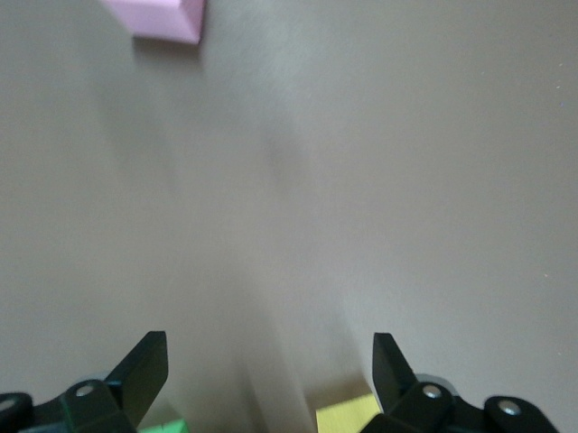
**Would a small move of the gripper to the camera's left take it farther from the yellow block near (348, 417)?
A) no
B) yes**
B

**Suppose the frame were flipped horizontally; would the purple block near (173, 20) then be leftward of the yellow block near (348, 417)?
A) yes
B) no**
B

**Swiping the purple block near (173, 20) away from the gripper: right or left, from the camera's view?
A) left
B) right**
A

